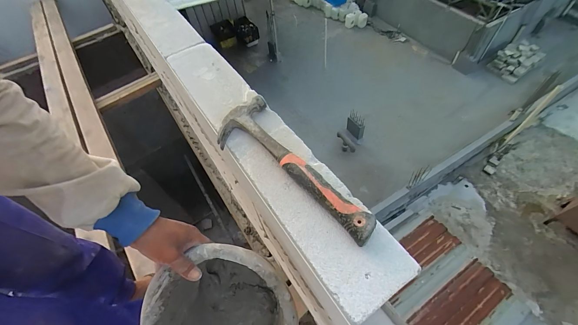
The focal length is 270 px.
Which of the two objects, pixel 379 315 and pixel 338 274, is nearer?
pixel 338 274

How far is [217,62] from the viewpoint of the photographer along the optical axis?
1.728 feet

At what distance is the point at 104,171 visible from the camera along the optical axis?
1.197ft

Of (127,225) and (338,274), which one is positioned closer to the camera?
(338,274)

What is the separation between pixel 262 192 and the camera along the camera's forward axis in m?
0.359

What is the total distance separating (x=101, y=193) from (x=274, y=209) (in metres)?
0.236

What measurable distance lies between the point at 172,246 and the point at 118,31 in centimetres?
250.4

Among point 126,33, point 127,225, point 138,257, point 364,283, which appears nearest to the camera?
point 364,283

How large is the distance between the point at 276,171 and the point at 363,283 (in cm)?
17.9

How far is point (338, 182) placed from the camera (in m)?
0.360

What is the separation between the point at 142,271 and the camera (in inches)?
38.53

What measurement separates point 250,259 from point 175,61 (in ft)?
1.385

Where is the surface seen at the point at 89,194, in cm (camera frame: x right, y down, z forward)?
(-27.0, 4.3, 35.9)

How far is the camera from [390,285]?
0.283m

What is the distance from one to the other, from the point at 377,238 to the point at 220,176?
1096mm

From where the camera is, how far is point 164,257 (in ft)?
1.258

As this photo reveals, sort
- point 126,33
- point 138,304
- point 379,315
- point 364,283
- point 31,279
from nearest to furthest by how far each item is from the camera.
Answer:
point 364,283 < point 379,315 < point 31,279 < point 138,304 < point 126,33

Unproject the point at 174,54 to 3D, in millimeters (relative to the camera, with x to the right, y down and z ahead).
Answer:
(-244, -230, 564)

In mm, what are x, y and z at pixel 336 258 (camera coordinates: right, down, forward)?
(54, 110, 304)

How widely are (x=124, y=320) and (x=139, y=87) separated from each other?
4.952 feet

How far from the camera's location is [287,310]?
404 mm

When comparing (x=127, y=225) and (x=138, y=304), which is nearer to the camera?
(x=127, y=225)

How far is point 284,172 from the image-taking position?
37.6cm
